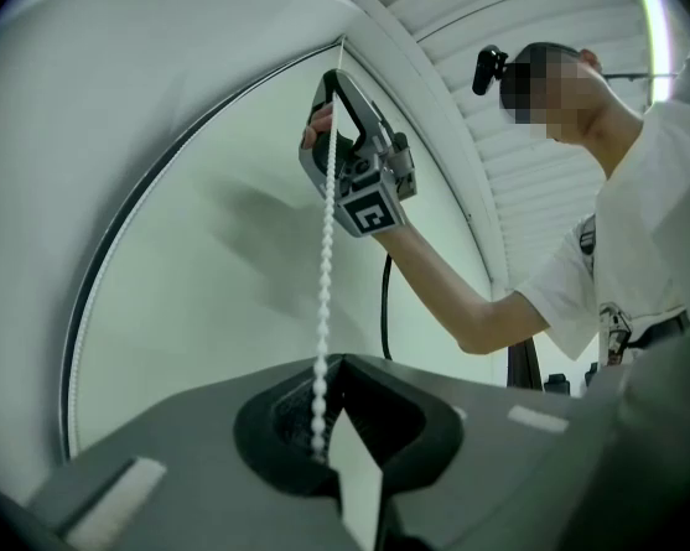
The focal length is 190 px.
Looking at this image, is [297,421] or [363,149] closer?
[297,421]

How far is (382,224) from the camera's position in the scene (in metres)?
0.207

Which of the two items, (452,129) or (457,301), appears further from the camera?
(452,129)

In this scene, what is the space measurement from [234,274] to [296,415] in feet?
0.630

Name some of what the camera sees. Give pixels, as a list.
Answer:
- chain (326, 249)

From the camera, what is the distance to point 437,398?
0.057 meters

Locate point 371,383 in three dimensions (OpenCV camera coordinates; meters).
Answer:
(0.012, 0.049, 0.078)

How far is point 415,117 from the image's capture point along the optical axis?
0.839 meters

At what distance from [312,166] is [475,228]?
1907 mm

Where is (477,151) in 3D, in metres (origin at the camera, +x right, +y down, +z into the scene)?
(1.048, -0.960, 1.114)

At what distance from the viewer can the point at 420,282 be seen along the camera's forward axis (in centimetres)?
28.2

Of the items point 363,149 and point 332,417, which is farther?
point 363,149

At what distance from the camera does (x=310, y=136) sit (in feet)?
0.538

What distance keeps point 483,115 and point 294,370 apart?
1698 mm

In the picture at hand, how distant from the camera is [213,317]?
0.608ft

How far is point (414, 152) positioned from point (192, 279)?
1.056 meters

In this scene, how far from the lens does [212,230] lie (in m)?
0.195

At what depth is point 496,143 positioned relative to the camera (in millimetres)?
1002
